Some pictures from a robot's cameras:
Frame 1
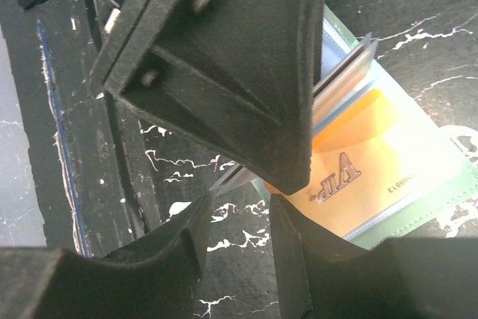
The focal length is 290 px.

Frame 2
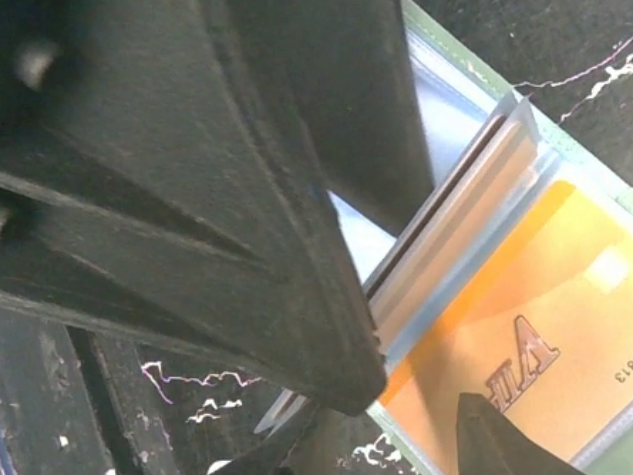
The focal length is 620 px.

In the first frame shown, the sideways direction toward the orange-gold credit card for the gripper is right.
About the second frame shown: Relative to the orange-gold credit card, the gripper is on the left.
